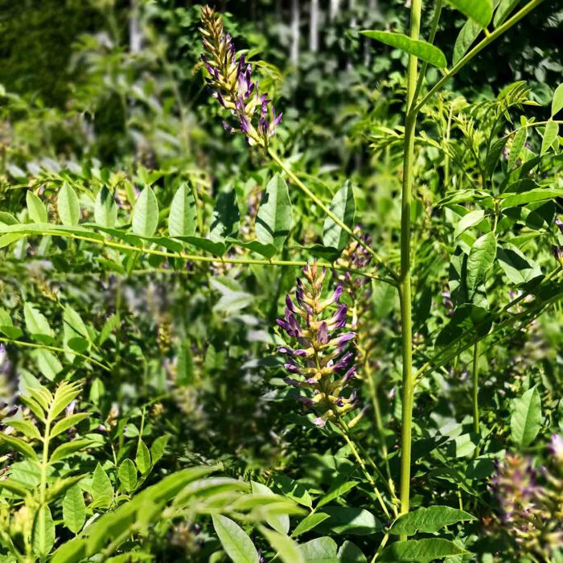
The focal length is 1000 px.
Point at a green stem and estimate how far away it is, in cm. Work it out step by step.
Location: (214, 260)
Edges: (43, 233), (395, 284)
Span in pixels = √((395 - 43)² + (284 - 233)²) = 356 px
Real span ≈ 16.3 cm
Distance from the camera = focal length × real span / span in pixels = 1000 × 16.3 / 356 = 45.8 cm
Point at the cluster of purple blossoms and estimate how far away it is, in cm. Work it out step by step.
Location: (320, 347)
Edges: (307, 265), (330, 417)
Span in pixels = √((330 - 307)² + (417 - 265)²) = 154 px
Real span ≈ 6.7 cm
Distance from the camera = focal length × real span / span in pixels = 1000 × 6.7 / 154 = 43.5 cm
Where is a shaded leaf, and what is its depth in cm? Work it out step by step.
Location: (428, 519)
Edges: (389, 528), (474, 516)
Span in pixels = √((474 - 389)² + (528 - 516)²) = 86 px
Real span ≈ 3.5 cm
Distance from the camera = focal length × real span / span in pixels = 1000 × 3.5 / 86 = 40.7 cm
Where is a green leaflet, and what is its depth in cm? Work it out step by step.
Location: (420, 550)
Edges: (381, 553), (468, 552)
Span in pixels = √((468 - 381)² + (553 - 552)²) = 87 px
Real span ≈ 3.4 cm
Distance from the camera = focal length × real span / span in pixels = 1000 × 3.4 / 87 = 39.1 cm
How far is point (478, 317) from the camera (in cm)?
44.0
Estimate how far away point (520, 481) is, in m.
0.36
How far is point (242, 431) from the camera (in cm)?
51.4
